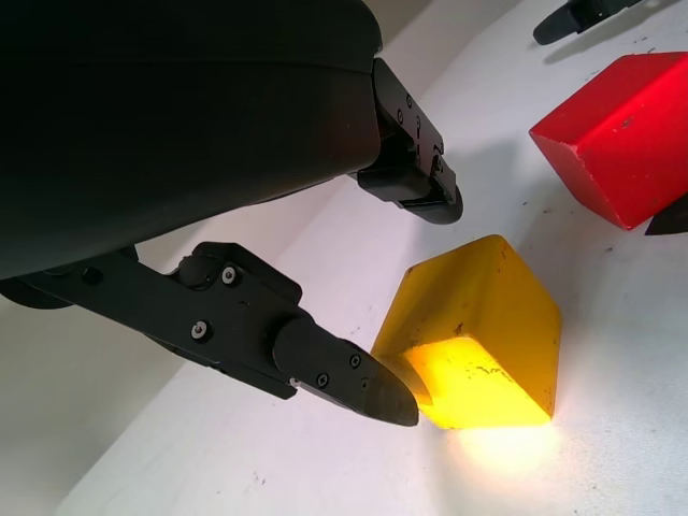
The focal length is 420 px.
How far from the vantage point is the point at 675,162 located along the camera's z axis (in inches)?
6.37

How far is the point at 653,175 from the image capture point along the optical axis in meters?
0.164

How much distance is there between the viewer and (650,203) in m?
0.171

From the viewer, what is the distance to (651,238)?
171mm

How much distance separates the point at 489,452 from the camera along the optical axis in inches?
6.17

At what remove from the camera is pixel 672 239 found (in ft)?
0.538
